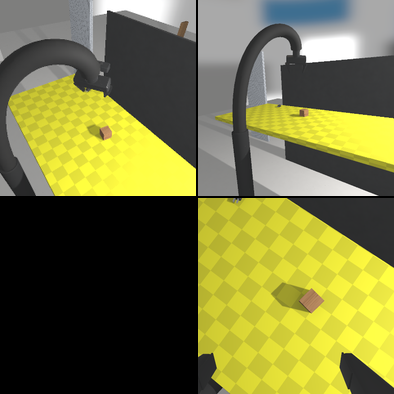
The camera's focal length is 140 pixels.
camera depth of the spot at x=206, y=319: 434 millimeters.
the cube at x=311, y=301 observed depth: 384 millimeters.
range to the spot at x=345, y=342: 422 millimeters.
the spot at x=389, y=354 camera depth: 417 millimeters.
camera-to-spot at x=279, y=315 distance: 431 millimeters.
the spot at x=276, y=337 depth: 426 millimeters.
